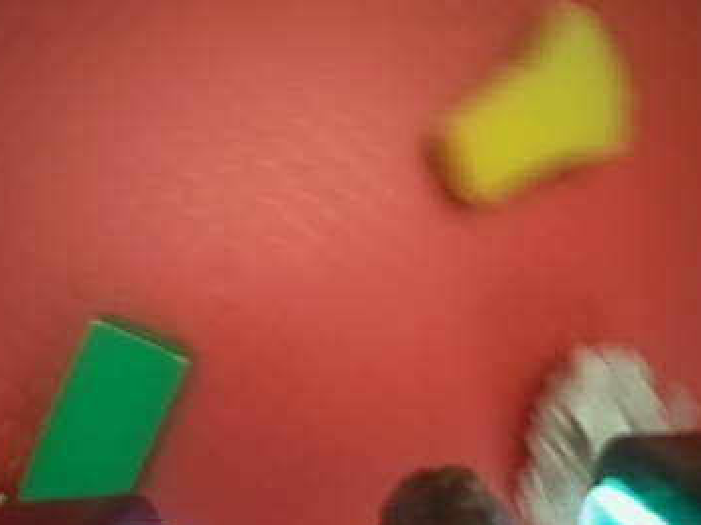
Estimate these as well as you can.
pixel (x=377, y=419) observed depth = 20.6 cm
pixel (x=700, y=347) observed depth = 21.8 cm
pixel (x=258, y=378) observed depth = 20.1 cm
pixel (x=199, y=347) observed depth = 20.0 cm
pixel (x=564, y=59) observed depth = 19.7 cm
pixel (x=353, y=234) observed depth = 20.5 cm
